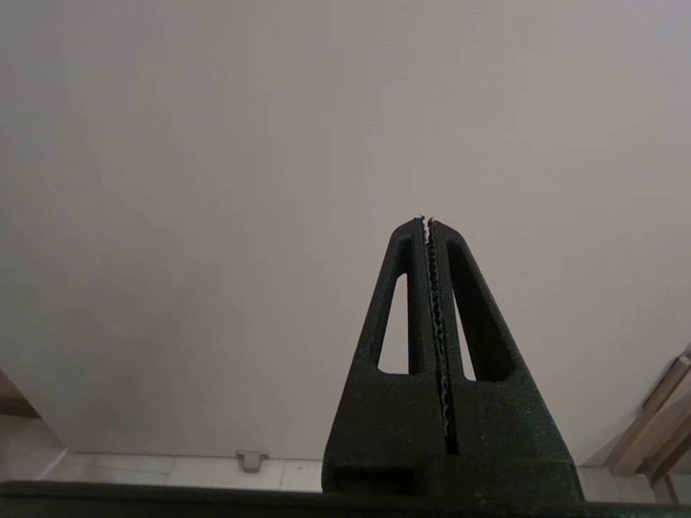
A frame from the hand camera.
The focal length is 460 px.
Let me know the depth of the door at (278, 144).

379mm.

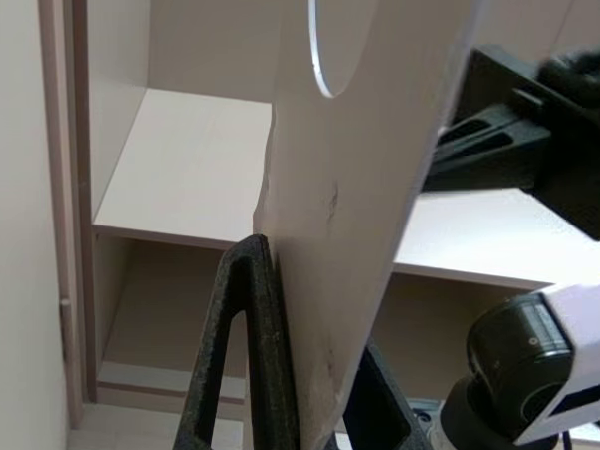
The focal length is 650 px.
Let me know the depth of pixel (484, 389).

477mm.

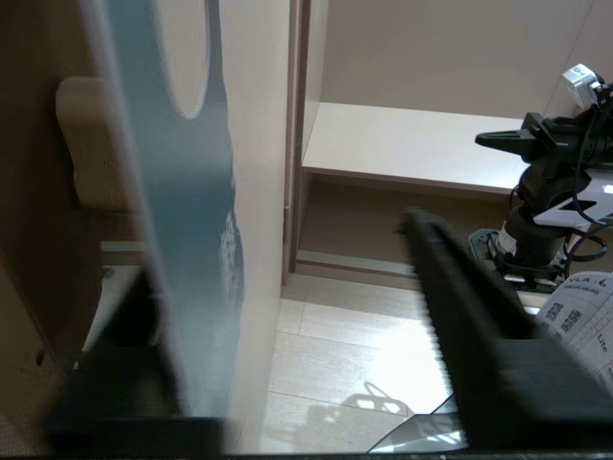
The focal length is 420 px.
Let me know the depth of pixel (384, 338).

1254mm.

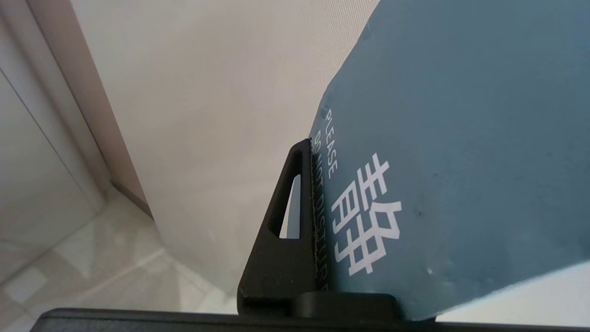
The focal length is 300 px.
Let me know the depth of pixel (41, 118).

665mm.

